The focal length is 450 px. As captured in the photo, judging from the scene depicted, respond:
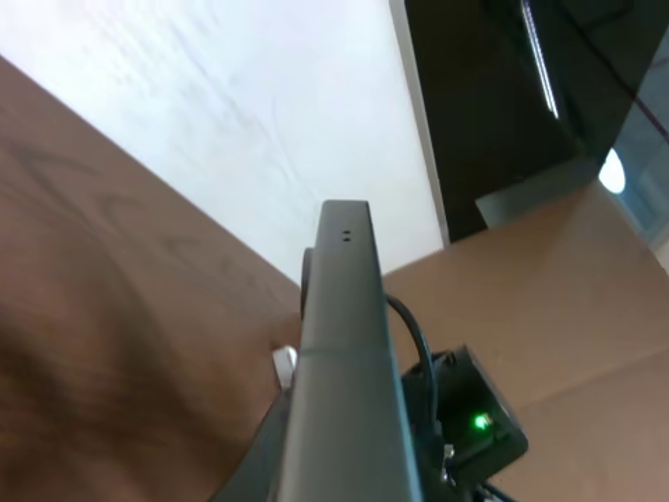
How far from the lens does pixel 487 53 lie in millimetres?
622

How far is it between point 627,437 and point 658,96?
2.08 metres

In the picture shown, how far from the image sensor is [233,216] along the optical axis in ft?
2.48

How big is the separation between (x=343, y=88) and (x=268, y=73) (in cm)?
10.6

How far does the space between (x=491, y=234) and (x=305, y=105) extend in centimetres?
70.2

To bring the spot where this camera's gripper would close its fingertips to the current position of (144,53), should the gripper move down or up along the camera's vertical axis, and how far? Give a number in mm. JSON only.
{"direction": "up", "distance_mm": 234}

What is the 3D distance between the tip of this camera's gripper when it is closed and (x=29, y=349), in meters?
0.31

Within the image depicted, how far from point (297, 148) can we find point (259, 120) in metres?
0.09

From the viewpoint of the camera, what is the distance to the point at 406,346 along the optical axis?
1080 millimetres

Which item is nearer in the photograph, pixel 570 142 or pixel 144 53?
pixel 144 53

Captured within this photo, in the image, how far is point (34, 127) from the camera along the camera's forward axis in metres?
0.42

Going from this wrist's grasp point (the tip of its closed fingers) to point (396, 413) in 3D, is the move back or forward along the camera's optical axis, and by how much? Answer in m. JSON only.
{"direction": "back", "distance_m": 0.027}

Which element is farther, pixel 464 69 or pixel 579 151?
pixel 579 151

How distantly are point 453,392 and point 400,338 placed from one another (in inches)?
33.64

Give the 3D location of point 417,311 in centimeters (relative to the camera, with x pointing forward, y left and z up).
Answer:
(110.8, -20.4, -14.9)

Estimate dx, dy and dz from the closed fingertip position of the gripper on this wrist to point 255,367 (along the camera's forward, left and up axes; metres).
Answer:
(0.570, 0.116, -0.136)

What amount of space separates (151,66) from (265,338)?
440 millimetres

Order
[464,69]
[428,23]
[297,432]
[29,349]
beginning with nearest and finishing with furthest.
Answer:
[297,432], [29,349], [428,23], [464,69]

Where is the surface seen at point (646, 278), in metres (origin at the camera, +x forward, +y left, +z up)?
(0.965, -0.683, -0.060)

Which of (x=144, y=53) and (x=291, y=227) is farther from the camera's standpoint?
(x=291, y=227)

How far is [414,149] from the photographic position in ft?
2.49

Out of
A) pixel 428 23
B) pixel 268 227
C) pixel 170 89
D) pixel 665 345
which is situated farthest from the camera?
pixel 665 345

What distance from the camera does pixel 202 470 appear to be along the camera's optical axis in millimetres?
443

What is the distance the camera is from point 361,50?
54.2 centimetres

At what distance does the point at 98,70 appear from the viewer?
1.514ft

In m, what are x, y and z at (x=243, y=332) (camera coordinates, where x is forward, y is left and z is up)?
(0.672, 0.134, -0.120)

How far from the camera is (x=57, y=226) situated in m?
0.40
